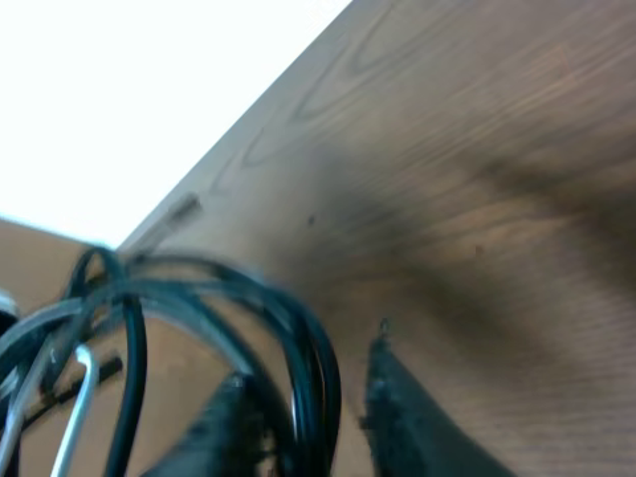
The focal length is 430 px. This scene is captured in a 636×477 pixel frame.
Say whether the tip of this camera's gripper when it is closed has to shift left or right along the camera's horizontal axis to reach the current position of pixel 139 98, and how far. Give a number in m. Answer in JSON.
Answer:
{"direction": "left", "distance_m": 0.253}

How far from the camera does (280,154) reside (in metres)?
0.503

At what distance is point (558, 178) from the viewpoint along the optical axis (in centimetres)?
23.7

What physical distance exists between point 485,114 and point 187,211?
51.7cm

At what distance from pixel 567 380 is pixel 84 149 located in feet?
2.439

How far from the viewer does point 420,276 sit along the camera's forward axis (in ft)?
0.944

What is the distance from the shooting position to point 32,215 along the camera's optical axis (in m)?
0.890

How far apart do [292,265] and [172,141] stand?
0.387 metres

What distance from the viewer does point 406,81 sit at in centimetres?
36.7

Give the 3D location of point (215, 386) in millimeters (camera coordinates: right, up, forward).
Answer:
(-108, -155, 447)

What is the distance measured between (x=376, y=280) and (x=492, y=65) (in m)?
0.170

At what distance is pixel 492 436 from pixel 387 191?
185 mm

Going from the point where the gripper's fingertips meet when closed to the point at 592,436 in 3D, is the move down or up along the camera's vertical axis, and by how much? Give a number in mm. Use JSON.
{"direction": "down", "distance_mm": 51}

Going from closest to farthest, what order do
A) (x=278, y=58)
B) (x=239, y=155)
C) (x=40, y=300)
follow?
(x=278, y=58) < (x=239, y=155) < (x=40, y=300)

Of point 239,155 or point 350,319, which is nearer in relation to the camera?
point 350,319

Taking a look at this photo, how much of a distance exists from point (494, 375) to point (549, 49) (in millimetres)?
199

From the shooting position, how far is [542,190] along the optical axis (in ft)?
0.795

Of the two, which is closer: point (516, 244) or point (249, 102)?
point (516, 244)

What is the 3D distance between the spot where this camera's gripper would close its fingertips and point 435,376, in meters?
0.182

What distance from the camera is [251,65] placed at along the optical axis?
553 mm

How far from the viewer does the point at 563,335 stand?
0.690 ft

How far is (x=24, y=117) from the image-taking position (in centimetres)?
64.2

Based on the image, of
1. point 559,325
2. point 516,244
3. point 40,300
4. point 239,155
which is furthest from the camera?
point 40,300

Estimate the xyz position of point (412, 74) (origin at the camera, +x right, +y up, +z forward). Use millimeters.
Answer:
(79, 137, 362)

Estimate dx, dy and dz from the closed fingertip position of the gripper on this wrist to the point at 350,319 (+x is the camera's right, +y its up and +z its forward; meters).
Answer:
(0.028, -0.027, 0.230)

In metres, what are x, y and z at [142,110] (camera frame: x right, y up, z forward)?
(-0.260, 0.189, 0.624)

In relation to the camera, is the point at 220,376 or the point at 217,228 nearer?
the point at 220,376
